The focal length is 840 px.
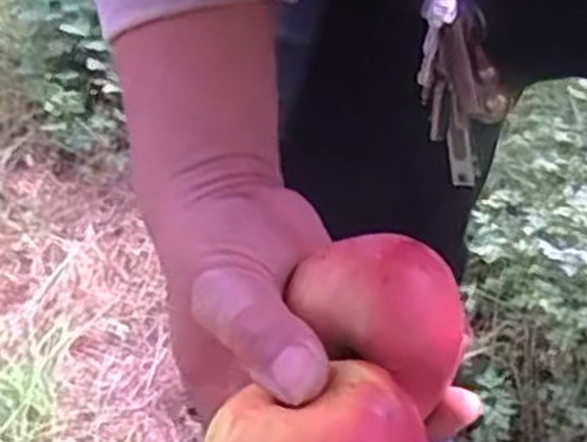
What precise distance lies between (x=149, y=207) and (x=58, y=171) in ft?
5.046

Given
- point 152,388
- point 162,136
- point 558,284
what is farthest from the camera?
point 152,388

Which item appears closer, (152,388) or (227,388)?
(227,388)

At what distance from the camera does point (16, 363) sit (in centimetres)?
131.0

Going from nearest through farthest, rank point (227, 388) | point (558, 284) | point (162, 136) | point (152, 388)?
point (227, 388) < point (162, 136) < point (558, 284) < point (152, 388)

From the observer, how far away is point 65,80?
5.987ft

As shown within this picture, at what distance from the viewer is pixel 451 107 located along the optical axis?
491mm

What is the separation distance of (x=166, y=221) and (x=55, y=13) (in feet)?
5.613

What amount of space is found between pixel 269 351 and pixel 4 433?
95.5 cm

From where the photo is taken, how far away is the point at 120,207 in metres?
1.723

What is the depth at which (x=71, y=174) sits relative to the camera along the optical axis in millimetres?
1827

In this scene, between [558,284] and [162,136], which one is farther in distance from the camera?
[558,284]

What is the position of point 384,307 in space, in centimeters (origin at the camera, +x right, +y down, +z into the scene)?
(3.2, 3.1, 29.6)

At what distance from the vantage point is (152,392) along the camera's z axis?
4.229 feet

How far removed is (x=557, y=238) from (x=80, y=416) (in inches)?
28.06

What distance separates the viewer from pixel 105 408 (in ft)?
4.123

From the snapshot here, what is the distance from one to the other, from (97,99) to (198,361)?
1524mm

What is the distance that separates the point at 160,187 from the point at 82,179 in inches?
58.60

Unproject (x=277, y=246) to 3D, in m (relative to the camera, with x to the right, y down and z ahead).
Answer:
(-0.006, 0.010, 0.330)

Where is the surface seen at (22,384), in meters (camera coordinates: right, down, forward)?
(-0.383, 0.235, 1.246)

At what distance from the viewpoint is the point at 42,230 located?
5.511 ft

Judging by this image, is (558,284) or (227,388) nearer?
(227,388)

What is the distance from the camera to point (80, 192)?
1775 millimetres
